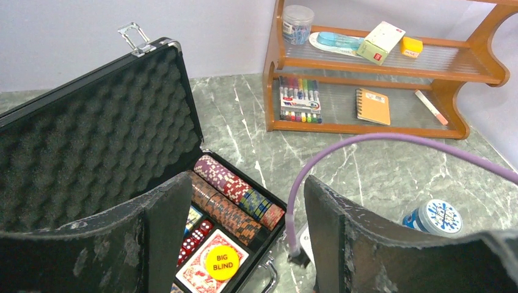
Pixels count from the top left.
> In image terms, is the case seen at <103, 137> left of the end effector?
Yes.
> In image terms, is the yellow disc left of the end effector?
Yes.
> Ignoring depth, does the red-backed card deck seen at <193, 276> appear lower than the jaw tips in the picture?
Yes.
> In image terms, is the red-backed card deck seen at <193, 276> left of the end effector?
Yes.
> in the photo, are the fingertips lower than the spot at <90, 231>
No.
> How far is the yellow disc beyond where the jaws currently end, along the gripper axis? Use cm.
3.2
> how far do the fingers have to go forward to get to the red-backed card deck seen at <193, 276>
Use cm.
1.4
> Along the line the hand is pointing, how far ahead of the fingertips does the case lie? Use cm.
14.1
